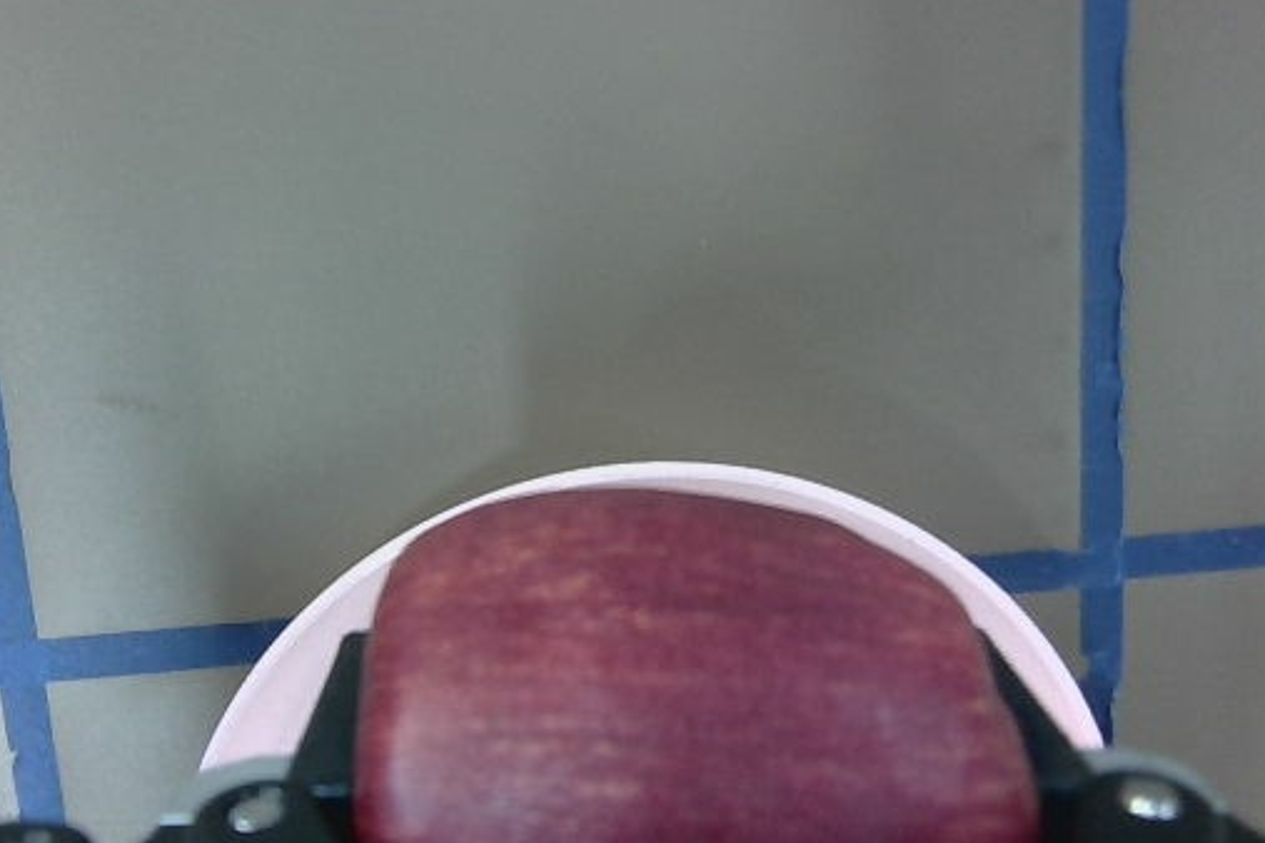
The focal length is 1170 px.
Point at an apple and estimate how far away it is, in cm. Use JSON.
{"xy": [689, 751], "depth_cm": 11.3}
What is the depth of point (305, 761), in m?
0.119
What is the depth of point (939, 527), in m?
0.259
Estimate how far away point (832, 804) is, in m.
0.112
